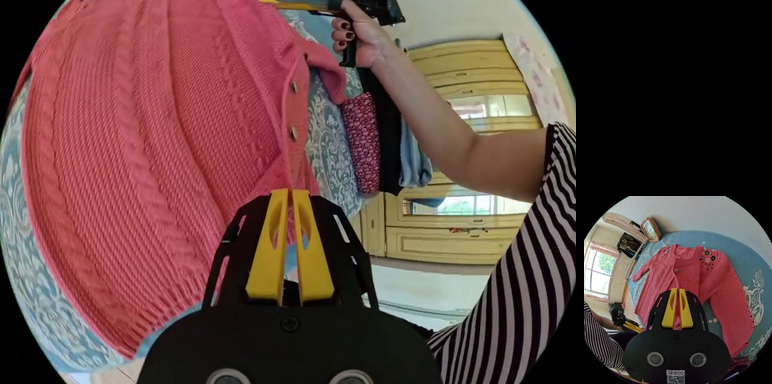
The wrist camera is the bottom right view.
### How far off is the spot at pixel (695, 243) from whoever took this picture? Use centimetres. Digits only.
29.5

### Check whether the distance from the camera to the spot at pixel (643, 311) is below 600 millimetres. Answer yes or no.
Yes

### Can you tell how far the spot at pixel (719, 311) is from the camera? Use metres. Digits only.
0.185

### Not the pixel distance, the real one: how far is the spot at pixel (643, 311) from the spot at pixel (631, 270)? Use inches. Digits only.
114.0

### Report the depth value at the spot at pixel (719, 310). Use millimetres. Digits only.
187

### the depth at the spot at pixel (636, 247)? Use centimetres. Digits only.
128.4

